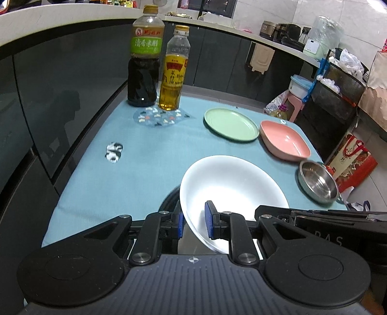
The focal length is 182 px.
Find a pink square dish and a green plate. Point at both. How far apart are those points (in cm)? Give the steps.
Pink square dish: at (285, 140), depth ≈ 46.0 cm
Green plate: at (230, 123), depth ≈ 45.9 cm
Difference in the image plane ≈ 16.5 cm
Depth difference = 46.0 - 45.9 = 0.1 cm
Distance = √(difference in the image plane² + depth difference²) = √(16.5² + 0.1²) = 16.5 cm
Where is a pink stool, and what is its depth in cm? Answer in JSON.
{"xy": [294, 102], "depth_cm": 118.7}
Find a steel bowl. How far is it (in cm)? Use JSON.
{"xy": [317, 182], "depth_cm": 36.5}
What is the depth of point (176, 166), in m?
0.318
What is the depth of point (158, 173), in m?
0.299
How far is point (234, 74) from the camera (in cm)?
159.7
